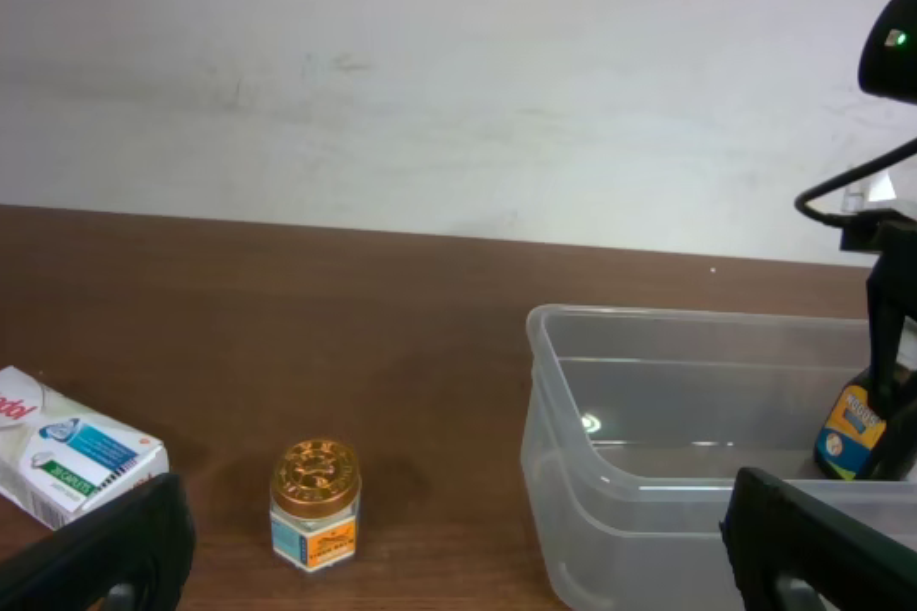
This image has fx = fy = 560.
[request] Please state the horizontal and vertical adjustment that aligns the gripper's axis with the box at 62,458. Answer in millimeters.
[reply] left 188 mm, down 105 mm
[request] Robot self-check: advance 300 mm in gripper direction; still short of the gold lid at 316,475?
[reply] no
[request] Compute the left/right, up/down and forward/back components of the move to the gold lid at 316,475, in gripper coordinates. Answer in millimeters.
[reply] left 65 mm, down 104 mm, forward 116 mm
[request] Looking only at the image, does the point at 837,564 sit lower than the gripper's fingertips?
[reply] yes
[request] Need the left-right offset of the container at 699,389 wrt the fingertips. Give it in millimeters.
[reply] right 147 mm
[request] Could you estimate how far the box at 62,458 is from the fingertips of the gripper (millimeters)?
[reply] around 250 mm
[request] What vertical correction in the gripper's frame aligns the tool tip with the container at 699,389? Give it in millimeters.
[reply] down 128 mm
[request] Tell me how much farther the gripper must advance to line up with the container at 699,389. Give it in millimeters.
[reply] around 217 mm
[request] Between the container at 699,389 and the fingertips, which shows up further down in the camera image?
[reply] the fingertips
